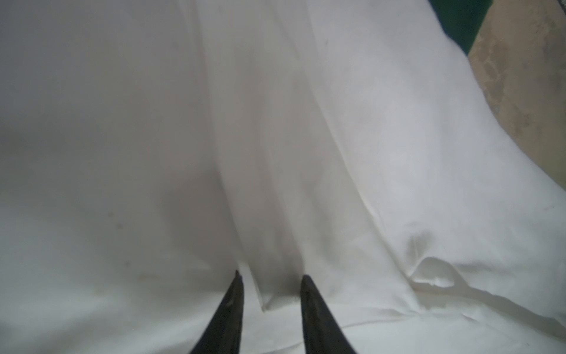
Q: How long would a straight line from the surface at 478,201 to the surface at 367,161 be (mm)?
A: 121 millimeters
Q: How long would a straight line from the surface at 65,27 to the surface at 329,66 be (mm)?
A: 104 millimeters
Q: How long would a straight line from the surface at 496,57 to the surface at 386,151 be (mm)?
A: 172 millimeters
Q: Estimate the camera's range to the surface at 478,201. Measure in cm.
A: 15.5 centimeters
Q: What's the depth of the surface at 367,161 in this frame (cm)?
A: 11.0 centimeters
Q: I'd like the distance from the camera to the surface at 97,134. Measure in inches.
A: 3.0 inches
